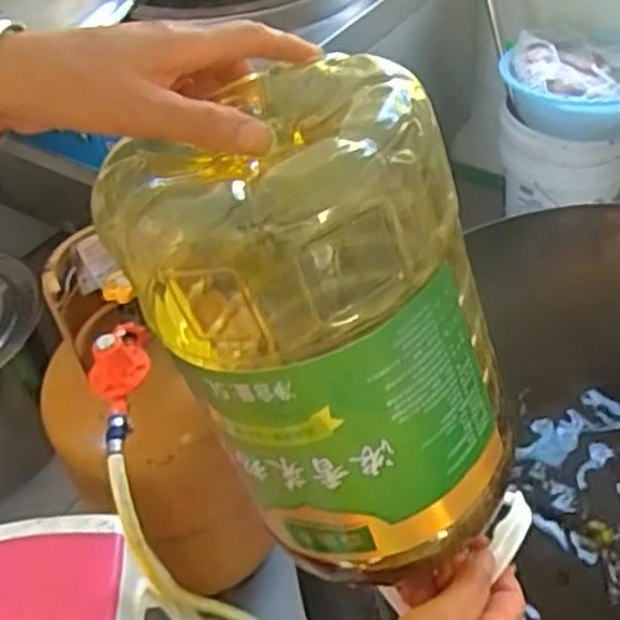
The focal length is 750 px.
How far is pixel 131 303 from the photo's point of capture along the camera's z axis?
1.09 meters

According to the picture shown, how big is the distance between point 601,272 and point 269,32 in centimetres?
54.5

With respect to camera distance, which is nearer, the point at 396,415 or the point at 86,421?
the point at 396,415

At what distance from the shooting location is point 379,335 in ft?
1.06

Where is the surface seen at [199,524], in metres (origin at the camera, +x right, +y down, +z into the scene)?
(-0.154, 0.307, 1.227)

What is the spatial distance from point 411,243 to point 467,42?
1777 mm

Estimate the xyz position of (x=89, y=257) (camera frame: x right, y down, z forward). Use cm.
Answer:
(-31.2, -8.4, 114.1)

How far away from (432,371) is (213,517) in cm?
93.6

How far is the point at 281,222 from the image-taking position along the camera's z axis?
0.938 ft

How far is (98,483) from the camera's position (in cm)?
116.3

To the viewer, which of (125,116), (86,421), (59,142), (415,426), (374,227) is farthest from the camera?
(59,142)

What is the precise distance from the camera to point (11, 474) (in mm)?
1683

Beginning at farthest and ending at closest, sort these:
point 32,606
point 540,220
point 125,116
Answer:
point 32,606 > point 540,220 > point 125,116

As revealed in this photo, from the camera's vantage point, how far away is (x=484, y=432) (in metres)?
0.40

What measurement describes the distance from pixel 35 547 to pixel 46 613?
0.295 ft

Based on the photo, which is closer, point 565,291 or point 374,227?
point 374,227

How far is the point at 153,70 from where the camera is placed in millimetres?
333

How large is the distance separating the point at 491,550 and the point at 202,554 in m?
0.90

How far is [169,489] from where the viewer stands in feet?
3.81

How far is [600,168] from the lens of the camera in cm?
162.0

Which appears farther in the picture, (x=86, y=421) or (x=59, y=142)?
(x=59, y=142)

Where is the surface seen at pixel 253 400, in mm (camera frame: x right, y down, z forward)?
(-23, 37, 343)
